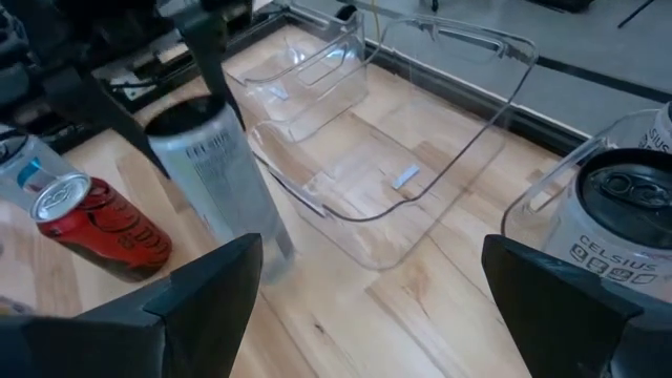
The red soda can closer than 230 mm to the fingertips? Reply YES or NO. NO
